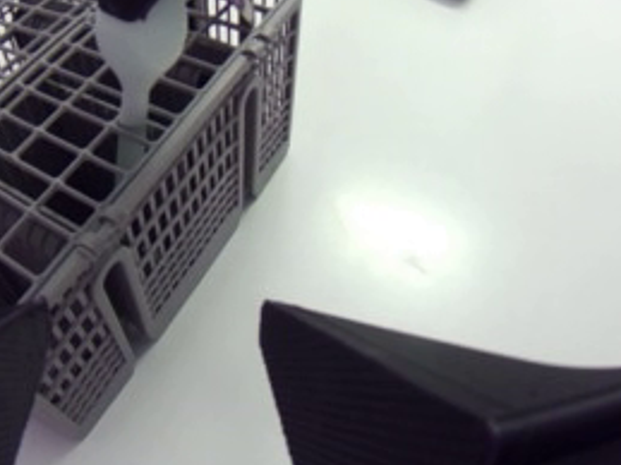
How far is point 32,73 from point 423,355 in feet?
0.602

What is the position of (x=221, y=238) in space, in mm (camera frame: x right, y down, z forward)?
(-45, 3, 274)

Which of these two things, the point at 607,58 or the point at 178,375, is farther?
the point at 607,58

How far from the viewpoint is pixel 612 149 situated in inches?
14.50

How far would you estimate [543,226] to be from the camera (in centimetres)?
32.3

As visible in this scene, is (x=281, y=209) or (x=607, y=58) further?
(x=607, y=58)

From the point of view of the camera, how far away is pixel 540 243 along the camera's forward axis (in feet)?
1.037

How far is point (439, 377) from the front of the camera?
0.064 metres

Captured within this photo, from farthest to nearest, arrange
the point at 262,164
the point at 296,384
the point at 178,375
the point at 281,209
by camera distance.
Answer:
1. the point at 281,209
2. the point at 262,164
3. the point at 178,375
4. the point at 296,384

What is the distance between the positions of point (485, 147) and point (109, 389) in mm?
274

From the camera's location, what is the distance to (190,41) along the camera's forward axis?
0.204 m

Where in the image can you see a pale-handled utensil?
[137, 41]

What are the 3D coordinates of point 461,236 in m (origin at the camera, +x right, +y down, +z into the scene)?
(0.090, 0.003, 0.312)

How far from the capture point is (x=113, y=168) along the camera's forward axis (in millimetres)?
166

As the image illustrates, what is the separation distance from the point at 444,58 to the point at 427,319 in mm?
215

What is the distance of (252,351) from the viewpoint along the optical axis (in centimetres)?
26.2

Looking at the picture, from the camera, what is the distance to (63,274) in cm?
14.2

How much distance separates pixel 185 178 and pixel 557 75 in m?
0.347
